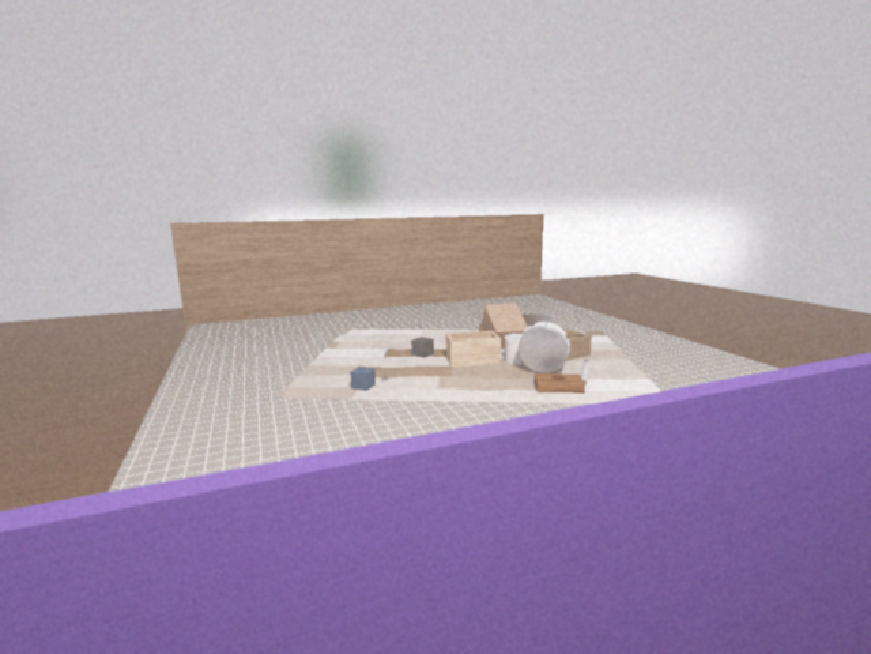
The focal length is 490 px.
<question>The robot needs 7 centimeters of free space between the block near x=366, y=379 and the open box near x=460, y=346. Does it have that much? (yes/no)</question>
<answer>yes</answer>
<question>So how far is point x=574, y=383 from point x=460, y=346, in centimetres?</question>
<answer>22</answer>
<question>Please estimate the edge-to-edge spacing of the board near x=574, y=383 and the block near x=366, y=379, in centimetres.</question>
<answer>26</answer>
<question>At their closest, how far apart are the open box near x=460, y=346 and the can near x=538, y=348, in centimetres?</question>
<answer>4</answer>
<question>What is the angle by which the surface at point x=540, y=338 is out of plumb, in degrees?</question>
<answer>0</answer>
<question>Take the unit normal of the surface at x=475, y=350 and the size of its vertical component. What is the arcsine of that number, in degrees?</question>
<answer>0</answer>
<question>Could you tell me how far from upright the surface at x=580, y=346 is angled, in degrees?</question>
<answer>1</answer>
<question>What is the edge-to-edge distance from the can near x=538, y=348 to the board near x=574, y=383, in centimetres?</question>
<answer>3</answer>
